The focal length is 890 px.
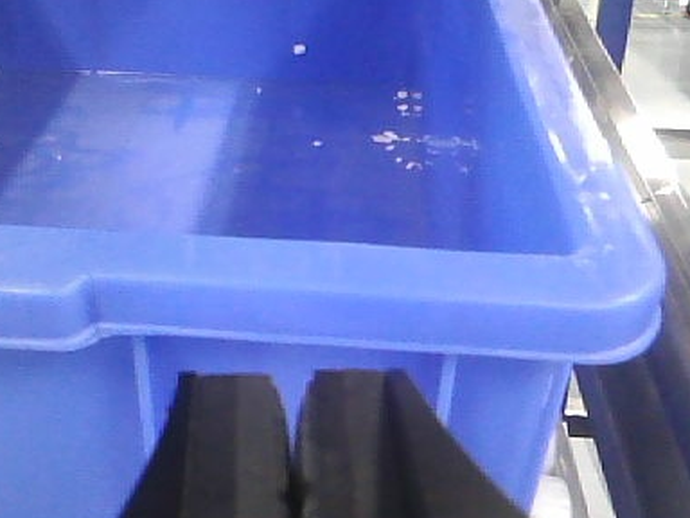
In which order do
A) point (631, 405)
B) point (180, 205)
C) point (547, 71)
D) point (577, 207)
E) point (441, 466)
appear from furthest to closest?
point (180, 205)
point (631, 405)
point (547, 71)
point (577, 207)
point (441, 466)

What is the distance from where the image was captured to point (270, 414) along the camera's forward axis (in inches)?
4.08

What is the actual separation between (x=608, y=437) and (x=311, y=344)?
245 mm

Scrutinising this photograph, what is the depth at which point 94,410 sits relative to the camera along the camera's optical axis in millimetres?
211

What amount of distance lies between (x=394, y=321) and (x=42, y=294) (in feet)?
0.231

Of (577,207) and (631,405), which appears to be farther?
(631,405)

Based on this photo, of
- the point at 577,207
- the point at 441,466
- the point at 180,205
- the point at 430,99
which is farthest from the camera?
the point at 430,99

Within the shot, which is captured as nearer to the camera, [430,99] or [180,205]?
[180,205]

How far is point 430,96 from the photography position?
551 millimetres

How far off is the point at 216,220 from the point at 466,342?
31.7 cm

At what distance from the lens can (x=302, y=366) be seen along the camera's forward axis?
0.653ft

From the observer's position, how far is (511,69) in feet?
0.881

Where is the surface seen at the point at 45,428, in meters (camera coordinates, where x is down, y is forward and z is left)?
(0.041, 0.216, 0.072)

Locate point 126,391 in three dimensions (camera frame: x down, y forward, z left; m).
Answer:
(0.030, 0.206, 0.050)

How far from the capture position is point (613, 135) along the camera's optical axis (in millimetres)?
575

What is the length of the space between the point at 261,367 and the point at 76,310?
0.144 ft

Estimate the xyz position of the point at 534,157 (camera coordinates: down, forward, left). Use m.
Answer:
(-0.027, 0.237, -0.050)

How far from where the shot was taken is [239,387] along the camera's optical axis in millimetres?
110

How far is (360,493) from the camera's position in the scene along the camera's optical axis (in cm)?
9.4

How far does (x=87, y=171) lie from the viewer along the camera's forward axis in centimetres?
51.9

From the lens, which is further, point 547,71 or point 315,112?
point 315,112

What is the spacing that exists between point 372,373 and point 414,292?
0.064m

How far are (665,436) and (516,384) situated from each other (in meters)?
0.202
